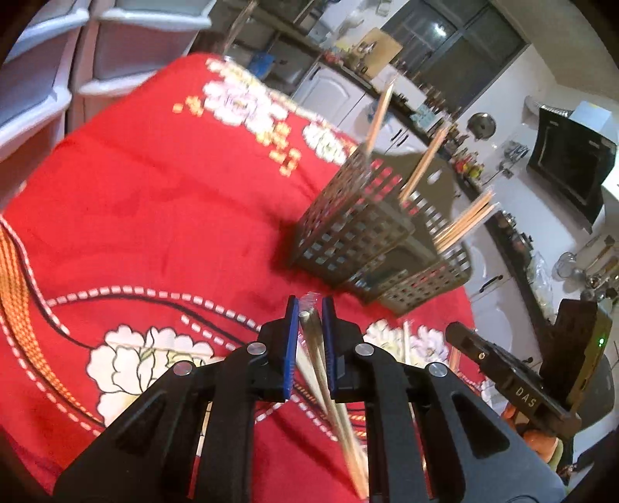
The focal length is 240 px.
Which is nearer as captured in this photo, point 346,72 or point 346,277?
point 346,277

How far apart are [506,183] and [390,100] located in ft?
4.06

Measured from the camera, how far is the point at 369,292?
260mm

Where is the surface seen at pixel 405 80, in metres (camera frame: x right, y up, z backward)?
(0.892, 1.538, -1.682)

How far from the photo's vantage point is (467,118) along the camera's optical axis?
1711mm

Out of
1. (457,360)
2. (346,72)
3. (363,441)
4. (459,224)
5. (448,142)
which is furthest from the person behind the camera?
(448,142)

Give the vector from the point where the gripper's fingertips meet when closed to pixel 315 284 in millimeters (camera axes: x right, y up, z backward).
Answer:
(6, -2, -104)

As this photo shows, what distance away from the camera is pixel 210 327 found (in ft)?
0.50

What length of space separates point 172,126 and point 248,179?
12.7 cm

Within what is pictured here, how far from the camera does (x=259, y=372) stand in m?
0.07

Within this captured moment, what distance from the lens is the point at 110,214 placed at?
14.0 centimetres

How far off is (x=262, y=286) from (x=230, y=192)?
0.11m

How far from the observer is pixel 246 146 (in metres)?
0.30

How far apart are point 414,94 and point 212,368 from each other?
8.003ft

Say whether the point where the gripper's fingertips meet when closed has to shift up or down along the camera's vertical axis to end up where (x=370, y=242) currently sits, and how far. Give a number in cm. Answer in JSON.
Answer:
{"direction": "up", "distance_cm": 3.8}

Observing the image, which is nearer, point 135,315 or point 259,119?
point 135,315

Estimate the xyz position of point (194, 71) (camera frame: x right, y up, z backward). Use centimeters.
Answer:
(-21.9, 33.4, -32.4)

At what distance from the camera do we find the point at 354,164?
20.0 centimetres

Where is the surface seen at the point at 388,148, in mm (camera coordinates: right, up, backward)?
(609, 753, -1647)

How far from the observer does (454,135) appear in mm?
1810

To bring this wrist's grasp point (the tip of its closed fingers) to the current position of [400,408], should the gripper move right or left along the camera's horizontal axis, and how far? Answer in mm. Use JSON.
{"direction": "right", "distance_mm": 24}

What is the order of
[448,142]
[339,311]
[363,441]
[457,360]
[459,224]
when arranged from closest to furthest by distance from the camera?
[363,441] → [339,311] → [459,224] → [457,360] → [448,142]

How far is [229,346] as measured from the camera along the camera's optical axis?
0.498ft

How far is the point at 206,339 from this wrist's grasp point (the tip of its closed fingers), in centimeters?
7.7

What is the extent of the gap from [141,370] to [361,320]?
21.1 centimetres

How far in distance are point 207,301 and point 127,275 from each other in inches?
2.48
